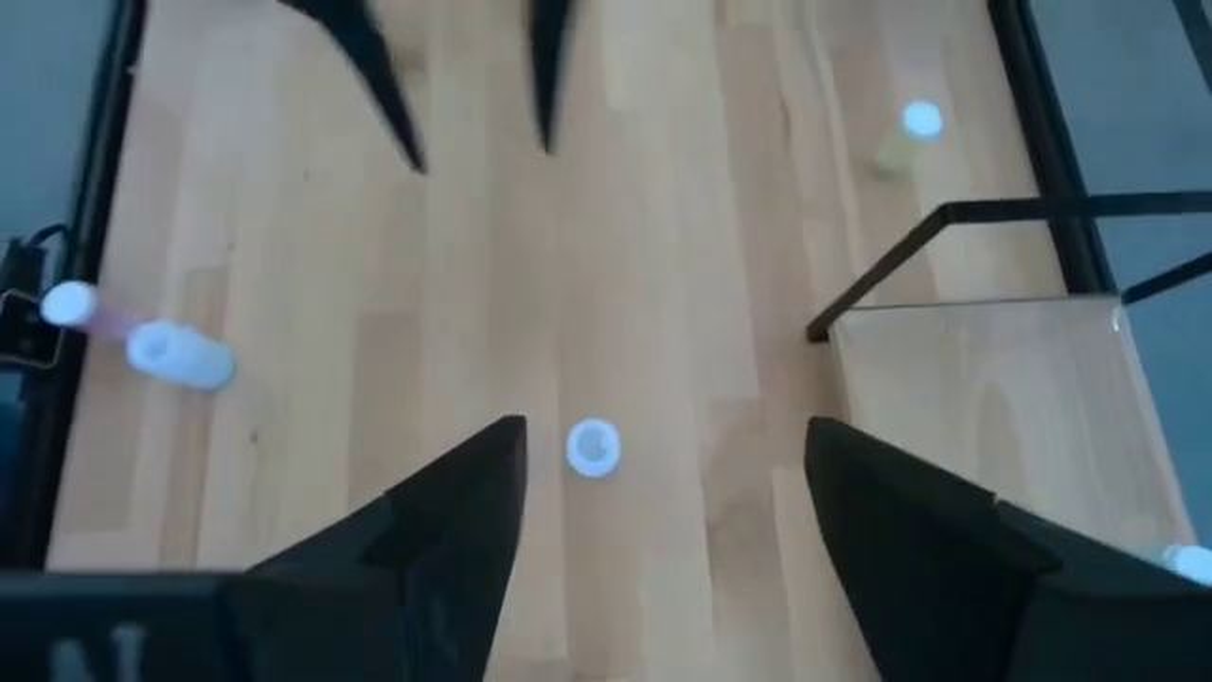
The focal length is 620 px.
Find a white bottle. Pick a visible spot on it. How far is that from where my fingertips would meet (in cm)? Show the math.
Where the fingertips would meet: at (663, 444), depth ~ 10.9 cm
White bottle: at (175, 353), depth ~ 37.2 cm
Ahead = object depth - fingertip depth = 37.2 - 10.9 = 26.3 cm
Right of the fingertips ~ -27.0 cm
Down from the fingertips ~ -1.0 cm
Straight-line distance = sqrt(ahead**2 + right**2 + down**2) = sqrt(26.3**2 + (-27.0)**2 + (-1.0)**2) = 37.7 cm
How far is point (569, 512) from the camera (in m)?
0.408
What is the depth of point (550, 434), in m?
0.421
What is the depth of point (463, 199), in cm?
46.8
